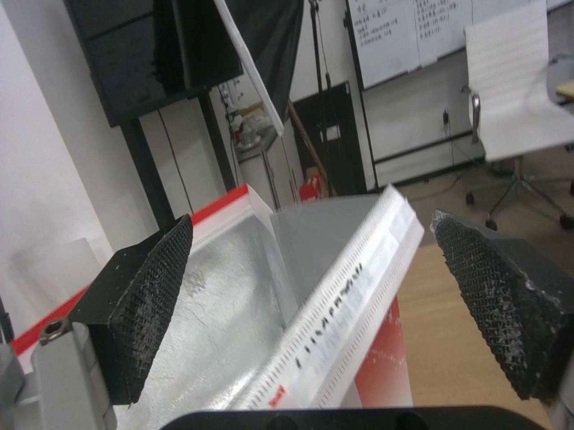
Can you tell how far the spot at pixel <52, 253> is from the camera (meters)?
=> 0.79 m.
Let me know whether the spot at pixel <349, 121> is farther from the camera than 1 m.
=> Yep.
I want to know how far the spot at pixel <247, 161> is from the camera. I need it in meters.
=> 1.77 m.
